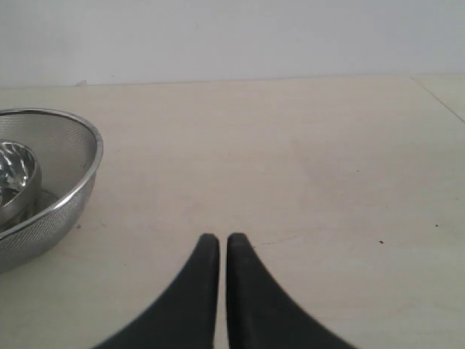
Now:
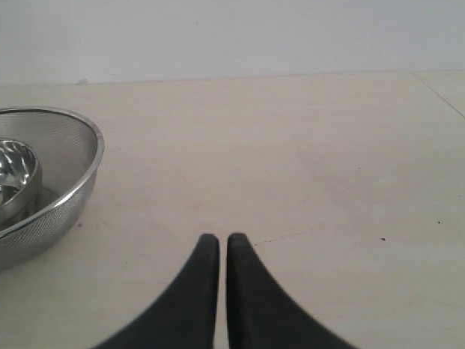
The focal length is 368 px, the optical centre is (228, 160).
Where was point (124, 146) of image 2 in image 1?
[123, 148]
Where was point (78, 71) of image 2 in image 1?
[78, 73]
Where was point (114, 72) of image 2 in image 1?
[114, 74]
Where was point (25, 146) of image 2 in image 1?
[25, 148]
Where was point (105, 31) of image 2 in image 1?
[105, 33]
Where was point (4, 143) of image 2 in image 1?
[3, 145]
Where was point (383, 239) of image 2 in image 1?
[381, 242]
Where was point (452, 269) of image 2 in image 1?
[450, 272]
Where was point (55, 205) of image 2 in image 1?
[55, 207]
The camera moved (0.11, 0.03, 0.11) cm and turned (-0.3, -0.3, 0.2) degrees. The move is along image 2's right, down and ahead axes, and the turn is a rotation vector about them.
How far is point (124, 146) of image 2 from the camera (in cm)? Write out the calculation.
Match in image 1: (123, 148)
Lens distortion: small
Corrected for the turn = (123, 148) rotated by (0.3, 0.3, -0.2) degrees = (125, 146)
Parallax in x = 125 - 124 = 1 px, too small to triangulate
Estimated depth: about 48.5 cm
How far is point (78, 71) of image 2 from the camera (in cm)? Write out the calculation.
Match in image 1: (78, 73)
Lens distortion: small
Corrected for the turn = (78, 73) rotated by (0.3, 0.3, -0.2) degrees = (80, 72)
Parallax in x = 80 - 78 = 2 px, too small to triangulate
Estimated depth: about 66.5 cm
